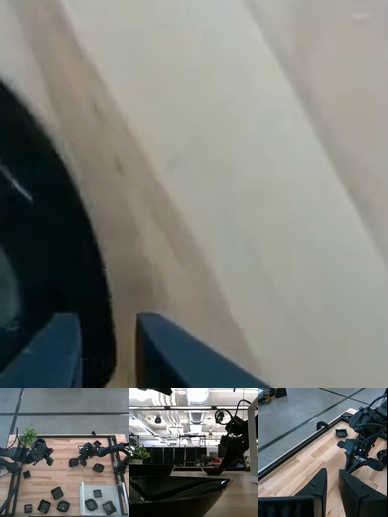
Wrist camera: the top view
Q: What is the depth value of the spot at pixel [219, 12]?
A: 6.5 in.
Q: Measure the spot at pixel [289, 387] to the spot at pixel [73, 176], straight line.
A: 2.7 in.
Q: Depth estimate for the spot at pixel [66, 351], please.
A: 3.4 in.
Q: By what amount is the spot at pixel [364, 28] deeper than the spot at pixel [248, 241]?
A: 0.9 in.
